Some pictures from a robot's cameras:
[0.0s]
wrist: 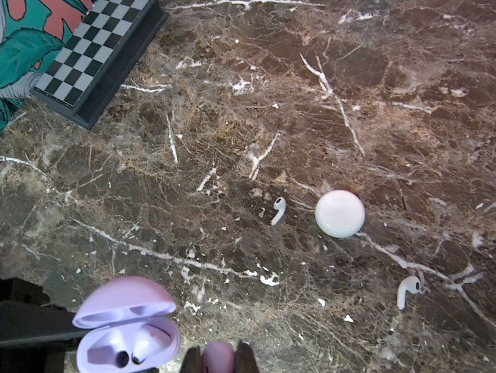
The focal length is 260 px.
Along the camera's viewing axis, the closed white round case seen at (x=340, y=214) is 12 in out.
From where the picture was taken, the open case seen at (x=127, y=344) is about 5 in away.
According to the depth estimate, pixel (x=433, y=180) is 12 in from the camera.
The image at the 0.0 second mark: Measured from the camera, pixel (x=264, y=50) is 17 in away.
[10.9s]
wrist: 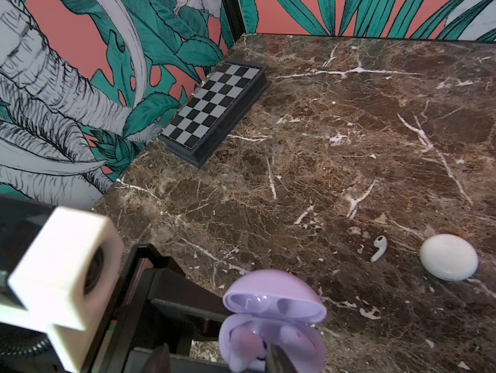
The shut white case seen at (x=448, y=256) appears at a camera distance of 12 in.
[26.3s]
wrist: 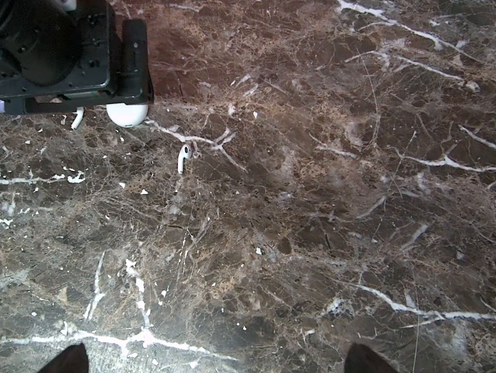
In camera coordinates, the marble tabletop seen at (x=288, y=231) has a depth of 12 in.
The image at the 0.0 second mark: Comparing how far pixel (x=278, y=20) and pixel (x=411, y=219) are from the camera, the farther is pixel (x=278, y=20).
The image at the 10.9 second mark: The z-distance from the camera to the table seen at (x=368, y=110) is 19 in.
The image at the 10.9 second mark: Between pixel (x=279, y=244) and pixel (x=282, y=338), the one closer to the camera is pixel (x=282, y=338).
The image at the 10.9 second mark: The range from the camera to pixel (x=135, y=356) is 5 in.
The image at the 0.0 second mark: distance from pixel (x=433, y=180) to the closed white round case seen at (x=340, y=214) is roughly 4 in
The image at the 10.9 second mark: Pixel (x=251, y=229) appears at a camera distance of 17 in.
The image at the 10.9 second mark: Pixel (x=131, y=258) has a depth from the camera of 6 in.
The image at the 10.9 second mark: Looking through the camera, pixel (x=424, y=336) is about 12 in away.
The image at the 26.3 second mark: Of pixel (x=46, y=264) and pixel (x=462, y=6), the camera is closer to pixel (x=46, y=264).
